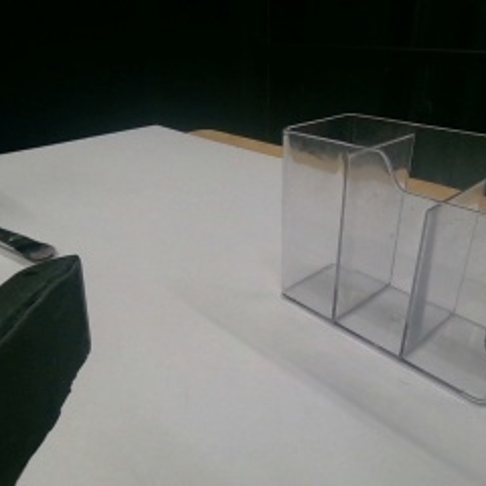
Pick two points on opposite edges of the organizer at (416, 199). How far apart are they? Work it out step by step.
Actual span ≈ 11.9 cm
Edge pixels: (409, 364), (446, 130)
Span in the image = √((446 - 409)² + (364 - 130)²) = 237 px
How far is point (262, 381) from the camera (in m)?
0.209
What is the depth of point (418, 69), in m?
1.474
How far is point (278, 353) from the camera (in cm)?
22.7
